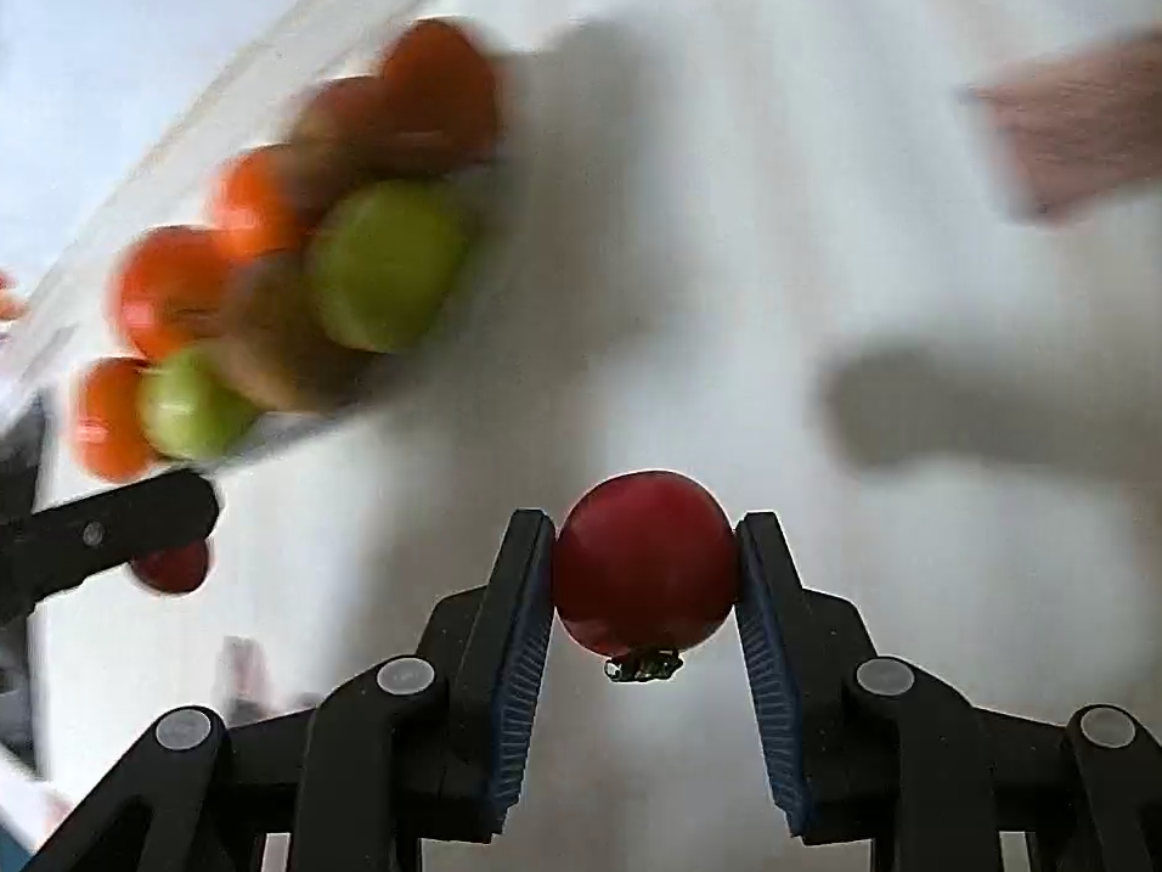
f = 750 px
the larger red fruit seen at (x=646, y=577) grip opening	31 millimeters.
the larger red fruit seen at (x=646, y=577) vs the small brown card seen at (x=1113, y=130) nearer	The larger red fruit.
